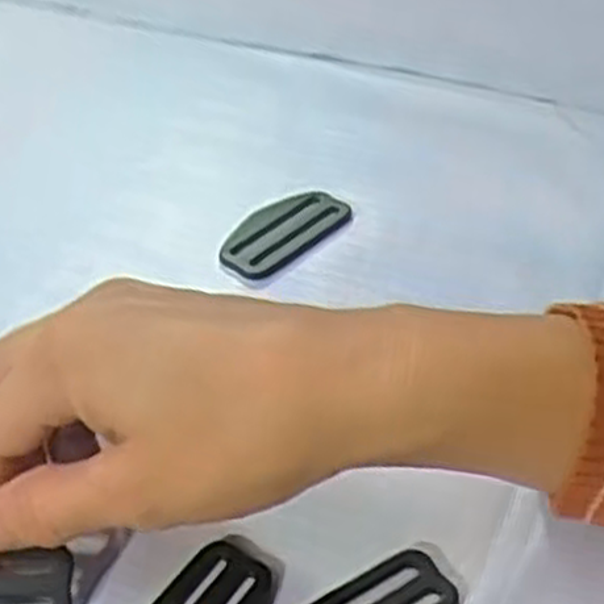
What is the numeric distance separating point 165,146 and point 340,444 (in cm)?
24.9

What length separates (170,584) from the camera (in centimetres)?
27.4

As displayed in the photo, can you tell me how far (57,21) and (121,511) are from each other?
1.168 ft

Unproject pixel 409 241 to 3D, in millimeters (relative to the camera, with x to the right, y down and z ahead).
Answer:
(43, -24, 403)

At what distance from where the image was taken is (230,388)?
22.7cm

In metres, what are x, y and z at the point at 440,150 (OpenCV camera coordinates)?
(0.061, -0.066, 0.444)

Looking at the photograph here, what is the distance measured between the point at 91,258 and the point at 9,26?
0.658 feet

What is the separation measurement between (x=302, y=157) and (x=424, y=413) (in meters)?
0.236

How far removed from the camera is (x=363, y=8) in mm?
619

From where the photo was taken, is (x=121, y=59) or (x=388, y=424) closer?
(x=388, y=424)

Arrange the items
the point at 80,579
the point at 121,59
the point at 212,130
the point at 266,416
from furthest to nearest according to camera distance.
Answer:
the point at 121,59 > the point at 212,130 > the point at 80,579 > the point at 266,416

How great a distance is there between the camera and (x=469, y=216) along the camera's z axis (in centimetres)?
41.5

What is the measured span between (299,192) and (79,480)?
0.202 meters

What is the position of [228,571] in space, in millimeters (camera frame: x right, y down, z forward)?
(-21, 76, 278)

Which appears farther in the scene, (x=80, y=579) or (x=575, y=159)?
(x=575, y=159)

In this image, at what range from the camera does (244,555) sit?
28.1 centimetres

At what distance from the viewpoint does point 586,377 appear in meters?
0.236

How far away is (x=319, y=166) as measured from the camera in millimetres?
442

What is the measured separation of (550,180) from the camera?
1.425 ft

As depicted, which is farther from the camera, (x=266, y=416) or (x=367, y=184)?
(x=367, y=184)

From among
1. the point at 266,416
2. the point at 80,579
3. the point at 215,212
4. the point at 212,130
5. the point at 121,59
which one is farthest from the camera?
the point at 121,59

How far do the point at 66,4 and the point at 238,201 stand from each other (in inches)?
7.60

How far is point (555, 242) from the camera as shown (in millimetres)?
420
